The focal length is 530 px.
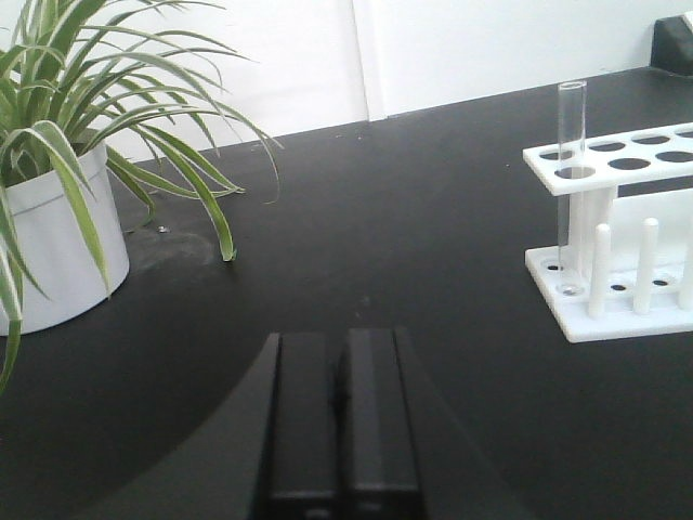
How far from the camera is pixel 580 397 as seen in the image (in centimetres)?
29.8

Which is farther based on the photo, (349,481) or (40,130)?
(40,130)

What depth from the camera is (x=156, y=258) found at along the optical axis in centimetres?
53.7

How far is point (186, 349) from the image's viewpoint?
39.5 cm

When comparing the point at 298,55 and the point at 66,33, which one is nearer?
the point at 66,33

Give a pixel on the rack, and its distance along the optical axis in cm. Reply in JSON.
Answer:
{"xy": [623, 233], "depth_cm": 34.7}

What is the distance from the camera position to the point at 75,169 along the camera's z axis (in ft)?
1.111

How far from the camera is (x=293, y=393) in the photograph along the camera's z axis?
0.316ft

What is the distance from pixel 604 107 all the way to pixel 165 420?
66.6 centimetres

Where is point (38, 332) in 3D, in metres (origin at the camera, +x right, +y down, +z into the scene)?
(-0.250, 0.078, 0.452)

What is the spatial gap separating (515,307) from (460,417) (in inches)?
4.29

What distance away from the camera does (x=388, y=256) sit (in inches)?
18.37

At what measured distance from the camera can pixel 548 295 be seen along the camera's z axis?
37.5 cm

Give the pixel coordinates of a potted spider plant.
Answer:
(65, 207)

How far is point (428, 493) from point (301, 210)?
52.2 cm

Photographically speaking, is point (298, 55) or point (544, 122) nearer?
point (544, 122)

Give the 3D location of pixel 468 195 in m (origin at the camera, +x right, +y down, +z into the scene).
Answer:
(0.137, -0.045, 0.549)

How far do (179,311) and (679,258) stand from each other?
37.2cm

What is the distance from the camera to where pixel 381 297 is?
1.353 ft
